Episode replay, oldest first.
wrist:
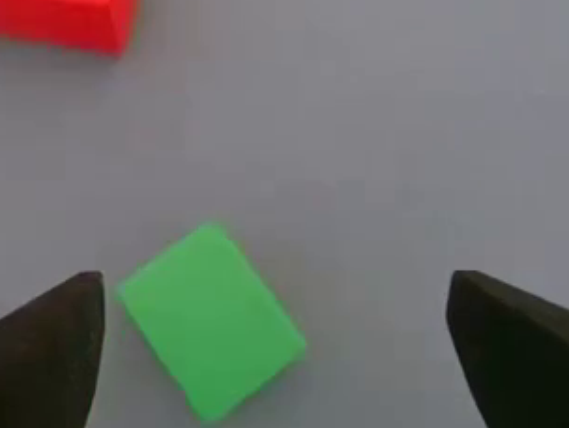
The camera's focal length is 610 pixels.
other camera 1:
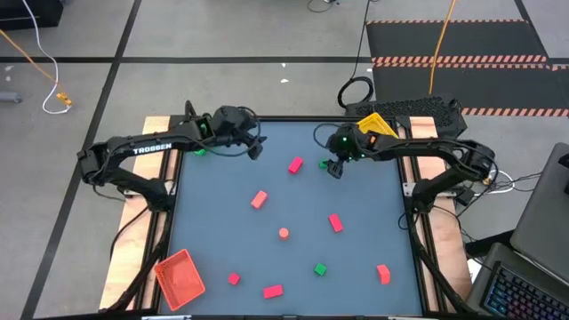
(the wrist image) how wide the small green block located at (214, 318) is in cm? 3.1cm
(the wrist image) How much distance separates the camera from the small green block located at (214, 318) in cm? 14.5cm
